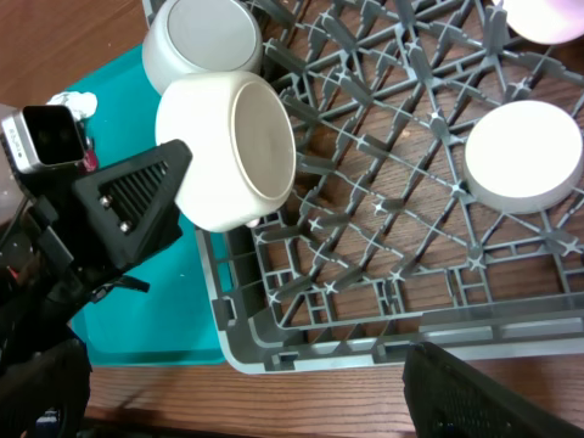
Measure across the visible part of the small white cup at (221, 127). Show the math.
Actual size ≈ 10.0 cm
Edges: (204, 74), (251, 221)
Size in pixels = sqrt((251 - 204)^2 + (221 - 74)^2) = 154 px
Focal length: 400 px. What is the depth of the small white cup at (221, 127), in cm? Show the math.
Depth = focal length * actual size / size in pixels = 400 * 10.0 / 154 = 26.0 cm
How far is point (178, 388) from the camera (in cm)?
51.6
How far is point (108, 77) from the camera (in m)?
0.555
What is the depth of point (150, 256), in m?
0.269
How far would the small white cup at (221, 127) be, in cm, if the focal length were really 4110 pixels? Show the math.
Depth = focal length * actual size / size in pixels = 4110 * 10.0 / 154 = 266.9 cm
